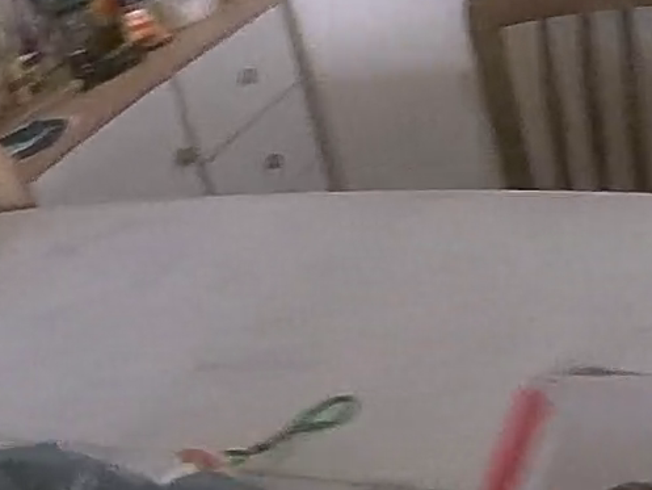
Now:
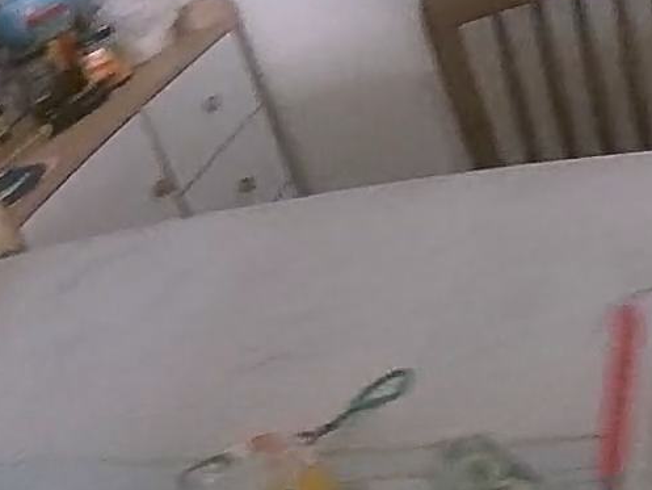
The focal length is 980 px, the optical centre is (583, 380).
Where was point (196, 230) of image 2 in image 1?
[198, 212]
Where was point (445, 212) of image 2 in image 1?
[431, 231]
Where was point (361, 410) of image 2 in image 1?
[300, 433]
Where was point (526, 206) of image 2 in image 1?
[512, 237]
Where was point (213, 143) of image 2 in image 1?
[243, 116]
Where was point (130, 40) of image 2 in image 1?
[173, 3]
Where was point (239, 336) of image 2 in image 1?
[205, 334]
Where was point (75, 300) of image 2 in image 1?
[65, 268]
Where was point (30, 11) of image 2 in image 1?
out of view
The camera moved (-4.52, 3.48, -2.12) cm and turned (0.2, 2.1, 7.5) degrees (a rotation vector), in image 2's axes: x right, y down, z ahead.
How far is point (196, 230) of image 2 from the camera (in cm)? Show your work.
In image 1: (198, 212)
Lens distortion: too large to triangulate
Estimated depth ≈ 79.1 cm
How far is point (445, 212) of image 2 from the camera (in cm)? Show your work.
In image 1: (431, 231)
Lens distortion: small
With the camera's turn undone = (431, 231) rotated by (-0.2, -2.1, -7.5) degrees = (376, 257)
Parallax in x = 376 - 445 = -69 px
Pixels from centre = 376 - 583 = -207 px
Depth = (focal length · move right - pixels from centre · move ahead) / parallax = (980 · (-4.52) - (-207) · (-2.12)) / (-69) = (-4429.6 - 438.84) / (-69) = -4868.44 / (-69) = 70.6 cm
